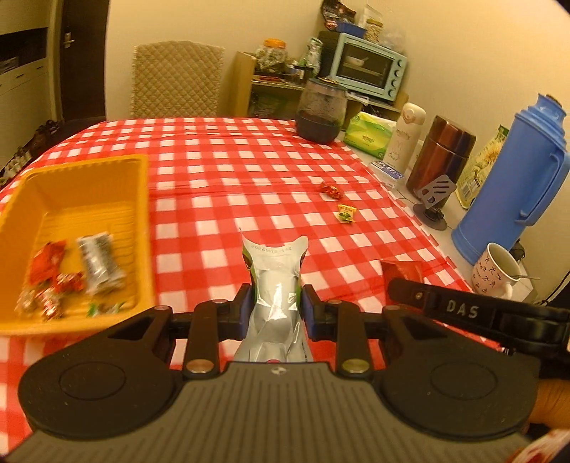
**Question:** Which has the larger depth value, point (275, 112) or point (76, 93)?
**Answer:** point (76, 93)

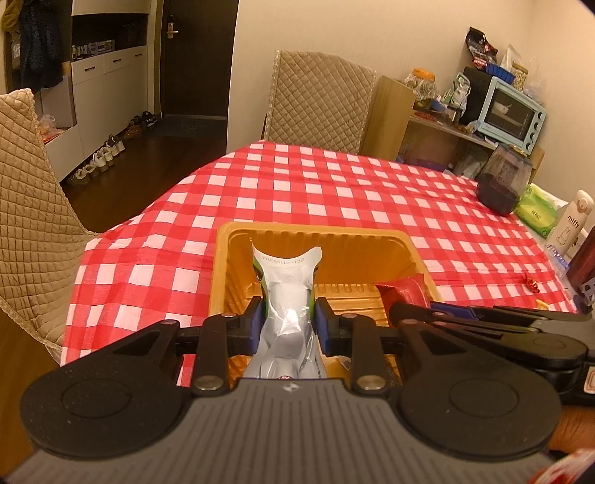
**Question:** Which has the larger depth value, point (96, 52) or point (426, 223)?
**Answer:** point (96, 52)

